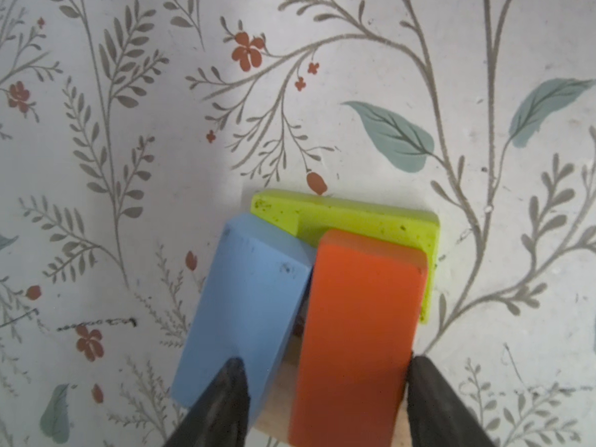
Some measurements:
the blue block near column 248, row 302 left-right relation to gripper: left
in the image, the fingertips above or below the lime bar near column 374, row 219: below
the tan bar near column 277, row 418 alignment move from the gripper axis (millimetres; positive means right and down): [-18, 33]
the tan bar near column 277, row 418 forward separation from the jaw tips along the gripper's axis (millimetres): 10
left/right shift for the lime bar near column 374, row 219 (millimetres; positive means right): 13
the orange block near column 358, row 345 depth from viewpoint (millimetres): 90
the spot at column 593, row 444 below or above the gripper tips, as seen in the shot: below
